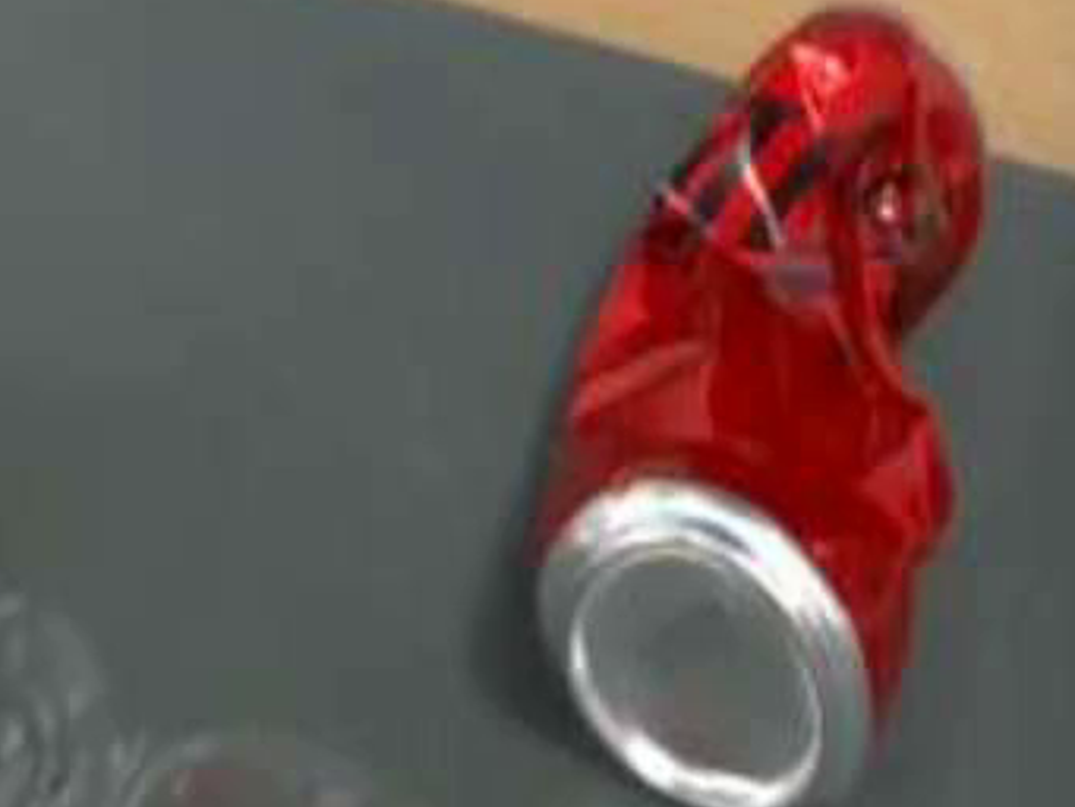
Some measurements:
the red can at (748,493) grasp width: 7 centimetres
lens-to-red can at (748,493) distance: 27 centimetres
